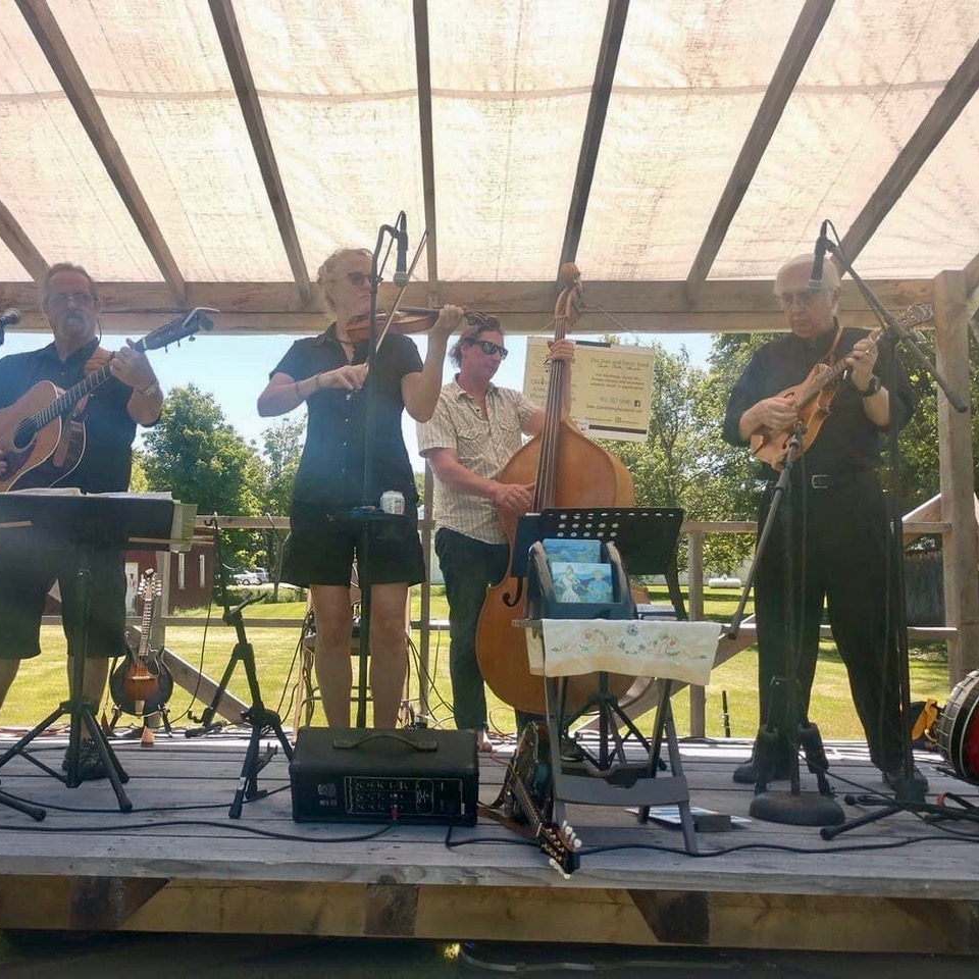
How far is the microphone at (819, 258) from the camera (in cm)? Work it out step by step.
Opposite edges: (828, 221), (810, 288)
Real span parallel to the image plane ≈ 21.3 cm
Span in pixels = √((828 − 810)² + (288 − 221)²) = 69 px
Focal length ≈ 900 px
Depth = focal length × real span / span in pixels = 900 × 21.3 / 69 = 277.8 cm
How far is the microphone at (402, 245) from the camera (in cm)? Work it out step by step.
Opposite edges: (401, 211), (401, 288)
Real span parallel to the image plane ≈ 23.5 cm
Span in pixels = 288 − 211 = 77 px
Depth = focal length × real span / span in pixels = 900 × 23.5 / 77 = 274.7 cm
